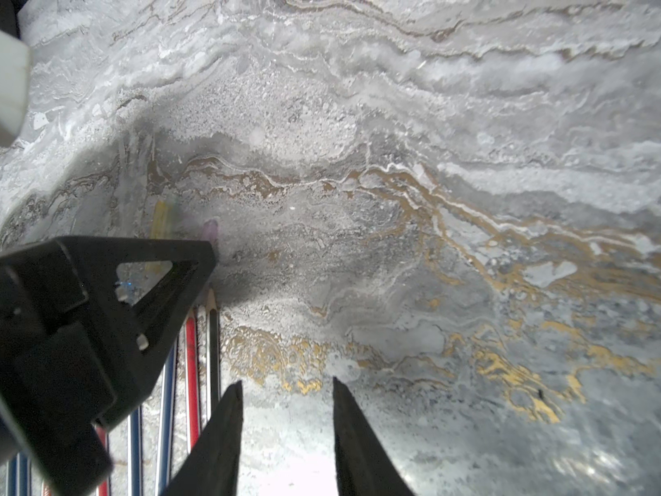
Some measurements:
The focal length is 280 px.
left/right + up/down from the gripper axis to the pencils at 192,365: Left by 2.4 inches / down by 2.0 inches.
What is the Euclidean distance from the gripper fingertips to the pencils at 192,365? Roughly 3.9 inches.
